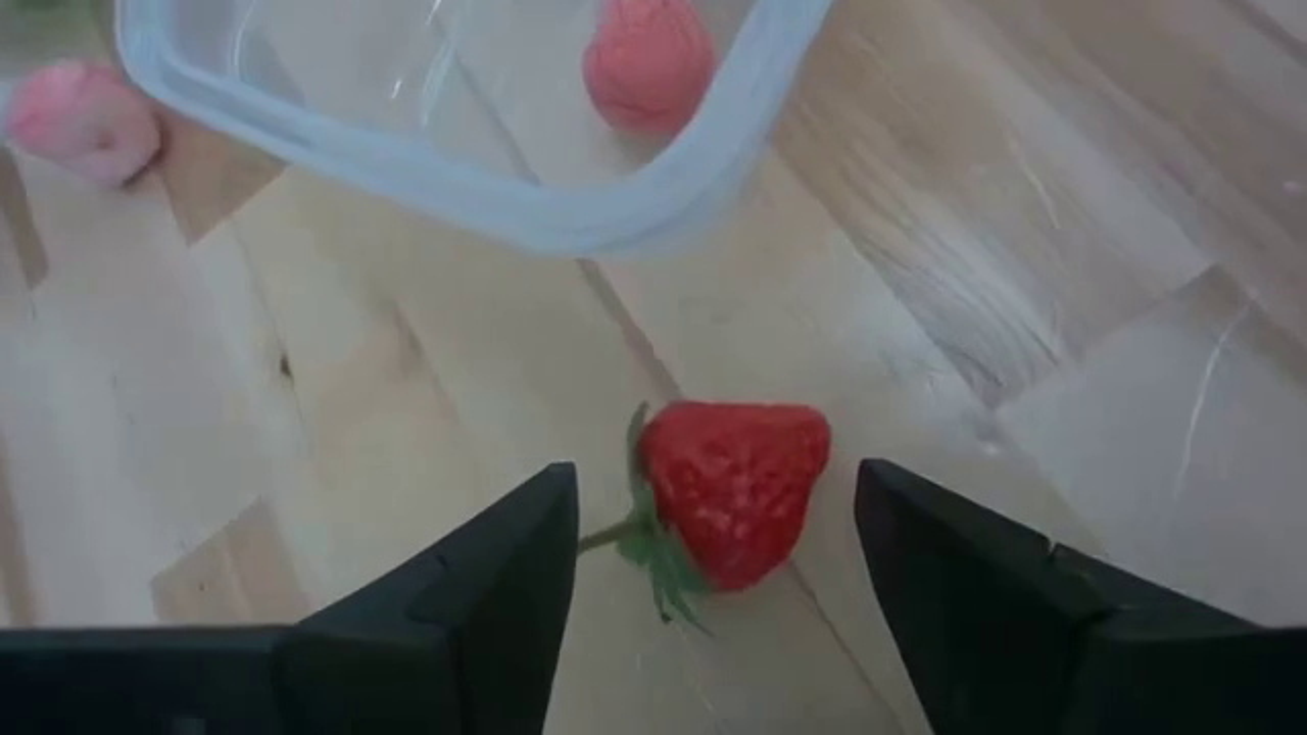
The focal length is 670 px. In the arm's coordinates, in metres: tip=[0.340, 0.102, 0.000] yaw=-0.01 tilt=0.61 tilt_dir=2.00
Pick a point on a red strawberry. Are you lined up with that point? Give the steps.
Red strawberry: at (734, 480)
Spot straight below the gripper: (720, 484)
Error right in the picture ≈ 0.004 m
Error up in the picture ≈ 0.001 m
Picture right, in the arm's axes = (cos(yaw), sin(yaw)) = (cos(-0.01), sin(-0.01)) = (1.000, -0.010)
Picture up, in the arm's axes = (-sin(yaw), cos(yaw)) = (0.010, 1.000)
Move = error right * picture right + error up * picture up = 0.004 * (1.000, -0.010) + 0.001 * (0.010, 1.000) = (0.004, 0.001) m
New position = tip + move = (0.340, 0.102) + (0.004, 0.001) = (0.344, 0.103) m
Distance to move = sqrt(0.004^2 + 0.001^2) = 0.004 m
Lined up (within 0.02 m)? 0.004 < 0.02, so yes
